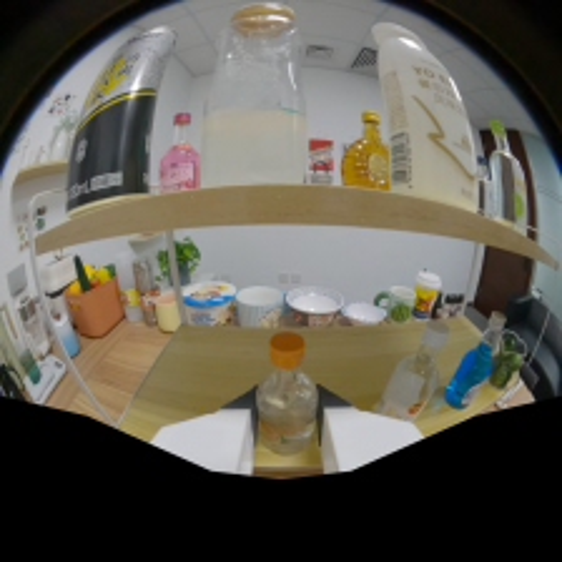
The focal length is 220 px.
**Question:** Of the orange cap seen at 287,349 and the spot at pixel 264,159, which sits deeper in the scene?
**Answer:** orange cap seen at 287,349

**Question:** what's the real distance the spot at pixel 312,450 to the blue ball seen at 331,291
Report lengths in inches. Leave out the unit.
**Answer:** blue ball not found

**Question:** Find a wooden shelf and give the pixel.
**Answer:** 289,206

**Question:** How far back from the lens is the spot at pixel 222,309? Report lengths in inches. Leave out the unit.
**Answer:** 20

